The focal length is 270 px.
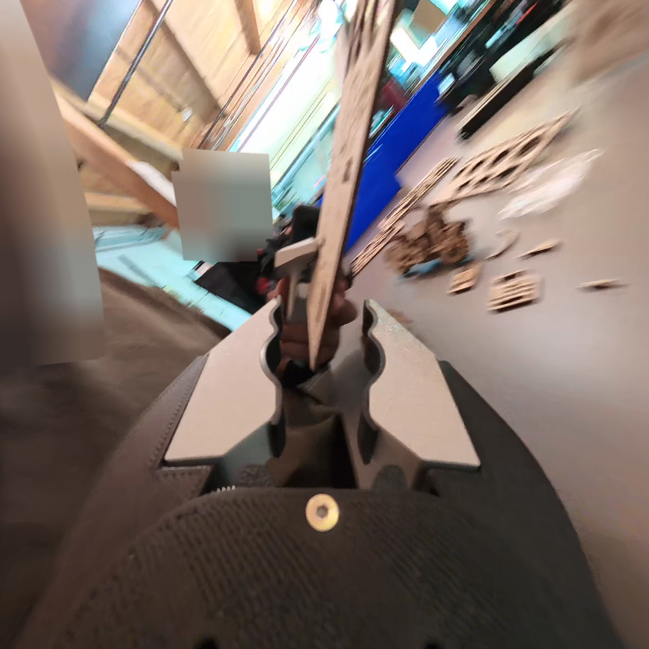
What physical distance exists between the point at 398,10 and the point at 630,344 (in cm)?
16.3

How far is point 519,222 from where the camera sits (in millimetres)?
240

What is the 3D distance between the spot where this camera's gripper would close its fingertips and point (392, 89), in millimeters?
1242

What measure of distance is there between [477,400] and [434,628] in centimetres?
5.3

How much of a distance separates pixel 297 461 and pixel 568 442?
7.71 inches

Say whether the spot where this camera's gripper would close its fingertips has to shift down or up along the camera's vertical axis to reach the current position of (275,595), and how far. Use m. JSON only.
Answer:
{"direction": "down", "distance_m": 0.055}

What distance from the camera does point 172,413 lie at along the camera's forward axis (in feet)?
0.24

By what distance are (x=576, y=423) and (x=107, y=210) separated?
592.8 centimetres

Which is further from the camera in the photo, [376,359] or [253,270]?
[253,270]

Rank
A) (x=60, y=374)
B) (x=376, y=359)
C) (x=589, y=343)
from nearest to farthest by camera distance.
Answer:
(x=376, y=359), (x=589, y=343), (x=60, y=374)

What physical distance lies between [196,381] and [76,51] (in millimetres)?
2851

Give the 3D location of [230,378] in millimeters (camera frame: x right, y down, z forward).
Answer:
(-29, 17, 84)

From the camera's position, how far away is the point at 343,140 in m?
0.13

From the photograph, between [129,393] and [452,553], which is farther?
[129,393]

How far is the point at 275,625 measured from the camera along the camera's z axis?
0.04m

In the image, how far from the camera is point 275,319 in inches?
4.60

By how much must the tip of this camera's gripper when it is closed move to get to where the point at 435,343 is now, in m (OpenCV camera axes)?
(0.093, 0.031, 0.075)

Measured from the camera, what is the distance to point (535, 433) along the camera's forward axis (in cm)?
13.2

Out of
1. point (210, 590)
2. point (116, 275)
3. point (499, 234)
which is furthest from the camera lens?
point (116, 275)

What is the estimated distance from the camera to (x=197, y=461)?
0.06 m

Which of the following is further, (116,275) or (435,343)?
(116,275)

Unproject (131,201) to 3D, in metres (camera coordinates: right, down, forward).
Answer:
(-3.235, -2.067, 4.568)

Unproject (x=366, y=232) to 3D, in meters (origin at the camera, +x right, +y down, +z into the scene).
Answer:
(0.104, -0.229, 0.676)

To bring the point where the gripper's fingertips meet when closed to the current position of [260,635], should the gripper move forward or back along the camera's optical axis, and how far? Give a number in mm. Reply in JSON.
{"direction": "back", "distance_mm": 115}

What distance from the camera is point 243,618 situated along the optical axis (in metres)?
0.04

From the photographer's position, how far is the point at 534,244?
0.689 feet

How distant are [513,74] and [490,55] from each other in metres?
0.20
